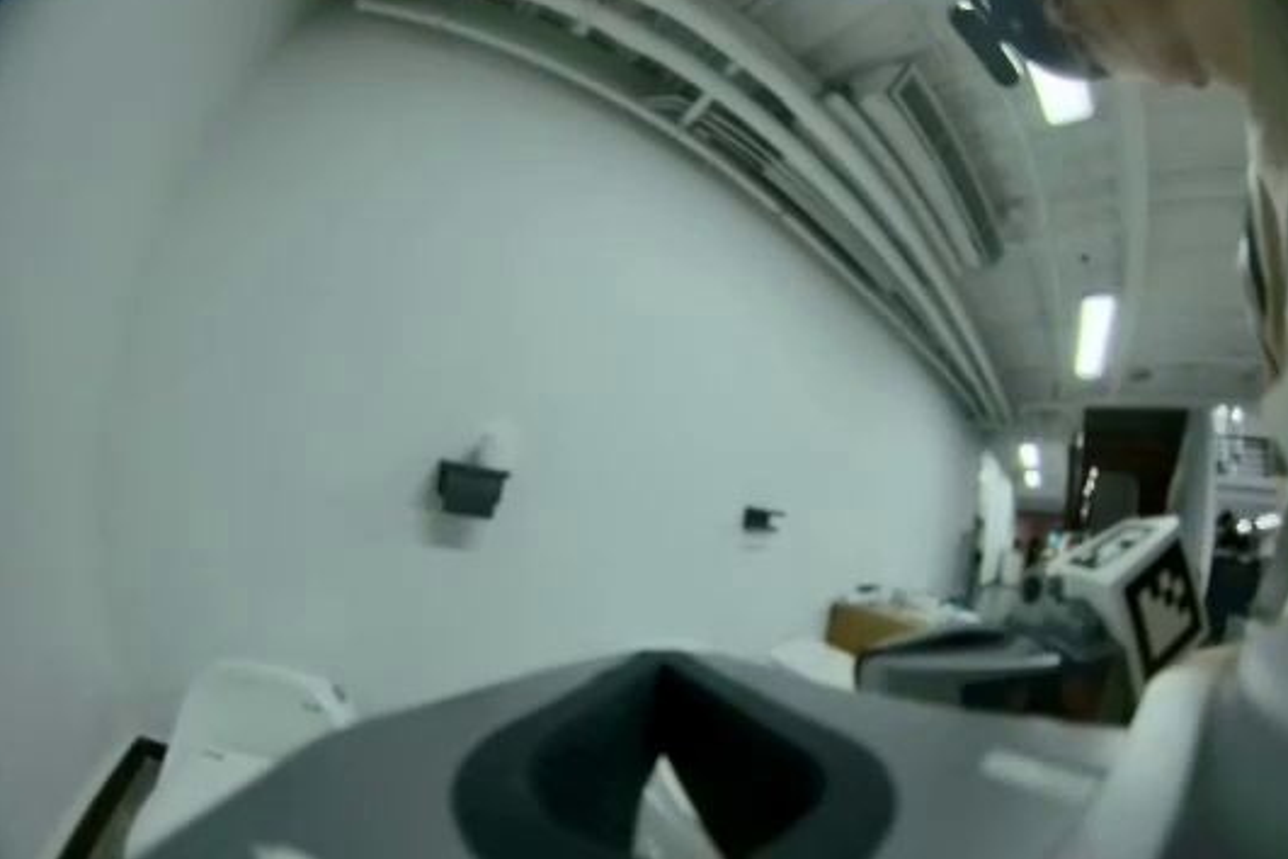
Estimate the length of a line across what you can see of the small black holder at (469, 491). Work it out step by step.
True size: about 15.6 cm
Opposite edges: (437, 486), (500, 494)
Apparent size = sqrt((500 - 437)^2 + (494 - 486)^2) = 64 px
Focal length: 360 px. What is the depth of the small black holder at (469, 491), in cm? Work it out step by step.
Depth = focal length * true size / apparent size = 360 * 15.6 / 64 = 87.8 cm
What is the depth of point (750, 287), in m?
1.46
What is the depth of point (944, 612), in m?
1.73
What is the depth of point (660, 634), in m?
1.29
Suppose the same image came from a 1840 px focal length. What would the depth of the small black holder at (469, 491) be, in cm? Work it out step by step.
Depth = focal length * true size / apparent size = 1840 * 15.6 / 64 = 448.5 cm
